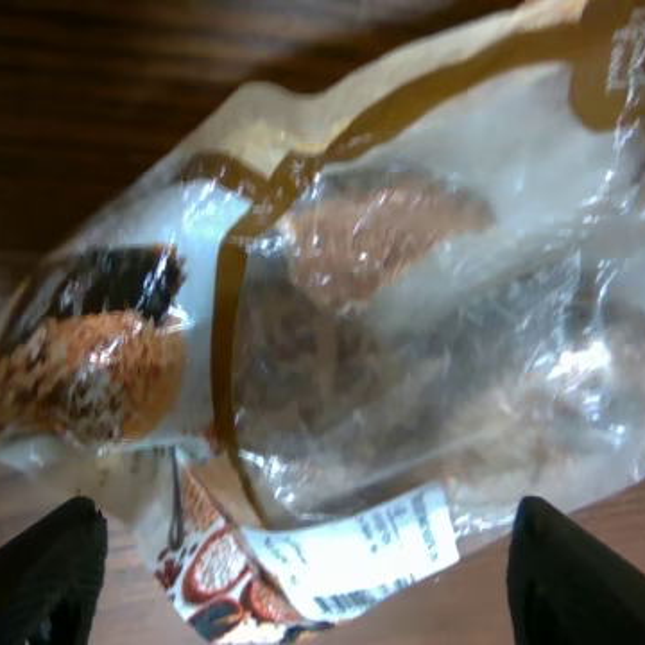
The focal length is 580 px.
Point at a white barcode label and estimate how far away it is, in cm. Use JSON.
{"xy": [341, 563], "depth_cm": 11.7}
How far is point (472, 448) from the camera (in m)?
0.112
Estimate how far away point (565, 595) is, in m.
0.071
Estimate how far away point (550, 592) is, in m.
0.075
